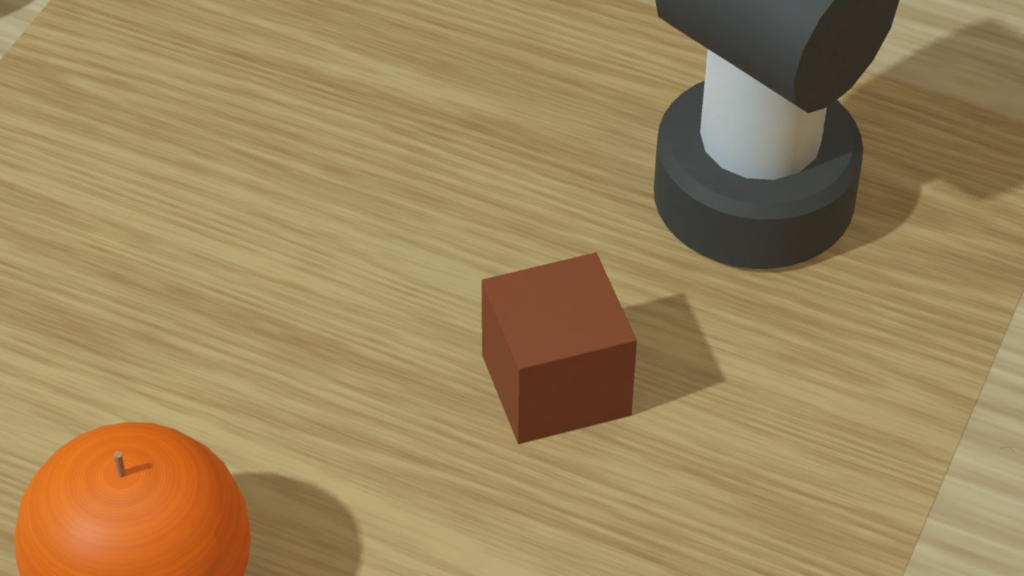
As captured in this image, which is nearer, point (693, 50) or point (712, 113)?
point (712, 113)

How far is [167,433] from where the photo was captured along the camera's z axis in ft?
2.67

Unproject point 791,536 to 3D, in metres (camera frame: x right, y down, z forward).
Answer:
(0.095, 0.084, 0.865)

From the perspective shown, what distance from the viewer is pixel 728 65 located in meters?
0.89

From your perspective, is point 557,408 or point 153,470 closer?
point 153,470

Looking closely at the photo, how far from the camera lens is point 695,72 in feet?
3.31

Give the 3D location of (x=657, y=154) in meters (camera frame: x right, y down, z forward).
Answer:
(0.054, -0.049, 0.945)

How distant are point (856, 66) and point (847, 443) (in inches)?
5.17

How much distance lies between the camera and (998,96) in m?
1.00

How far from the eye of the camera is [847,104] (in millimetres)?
1000

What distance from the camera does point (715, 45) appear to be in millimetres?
881

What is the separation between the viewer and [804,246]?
93.4cm

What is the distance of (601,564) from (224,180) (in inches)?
8.82

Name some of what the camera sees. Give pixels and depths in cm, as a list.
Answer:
- block (558, 347): 86.4 cm

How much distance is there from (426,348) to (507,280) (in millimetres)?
51

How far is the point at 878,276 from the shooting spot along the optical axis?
0.94 meters

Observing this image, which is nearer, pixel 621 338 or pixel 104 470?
pixel 104 470

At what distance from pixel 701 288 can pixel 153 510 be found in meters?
0.24
